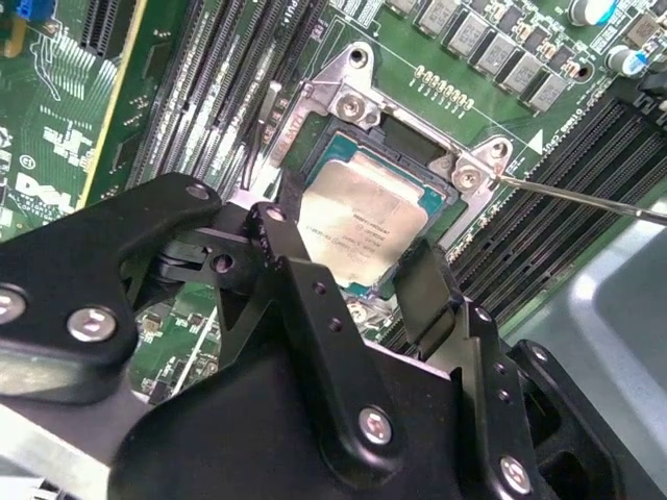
Distance of the point at (590, 189) from camera < 0.3 metres?
1: No 2: Yes
-> 2
So how far away from us is the cpu at (365, 214) in this picture?
1: 0.101 metres 2: 0.048 metres 3: 0.070 metres 4: 0.147 metres
-> 4
Which of these two is further from the camera: the point at (134, 197), the point at (206, 302)?
1: the point at (206, 302) 2: the point at (134, 197)
-> 1
